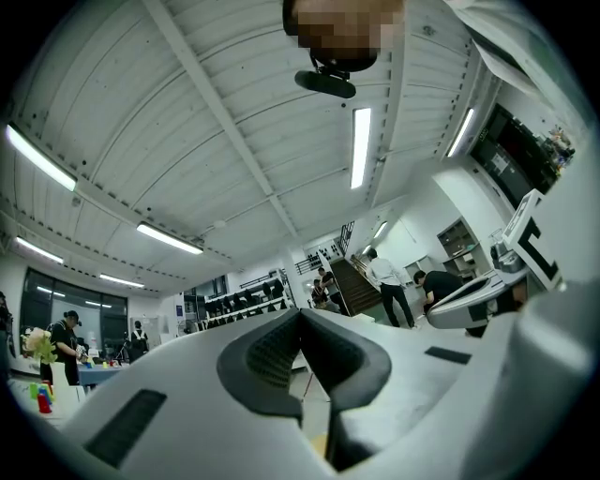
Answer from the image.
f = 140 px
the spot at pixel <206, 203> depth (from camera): 1.96 m.
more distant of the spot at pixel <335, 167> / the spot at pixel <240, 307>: The spot at pixel <240, 307>.
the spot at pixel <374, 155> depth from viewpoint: 2.18 m.
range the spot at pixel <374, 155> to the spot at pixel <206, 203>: 2.98 m.
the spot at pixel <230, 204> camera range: 2.16 m.
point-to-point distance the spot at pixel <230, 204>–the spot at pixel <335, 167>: 1.86 m.
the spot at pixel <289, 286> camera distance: 3.15 m.
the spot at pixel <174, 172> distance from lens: 1.34 m.
